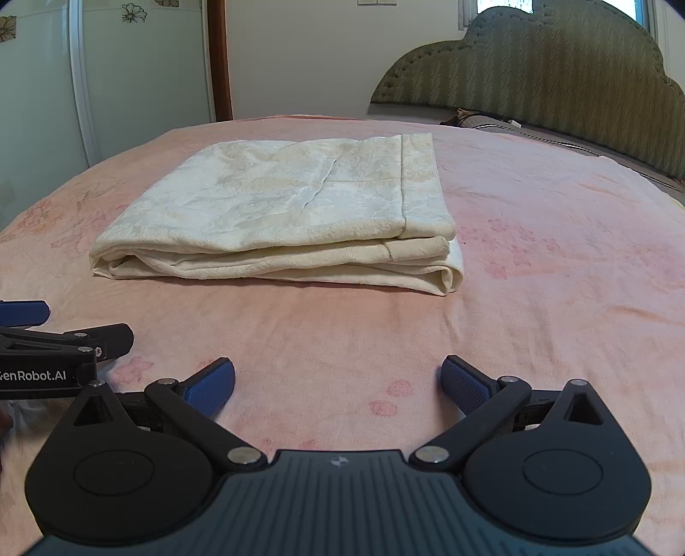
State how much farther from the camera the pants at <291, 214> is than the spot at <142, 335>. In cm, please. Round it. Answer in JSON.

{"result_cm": 4}

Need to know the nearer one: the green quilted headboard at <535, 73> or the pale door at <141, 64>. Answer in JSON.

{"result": "pale door"}

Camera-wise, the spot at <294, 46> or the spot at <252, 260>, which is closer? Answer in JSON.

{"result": "spot at <252, 260>"}

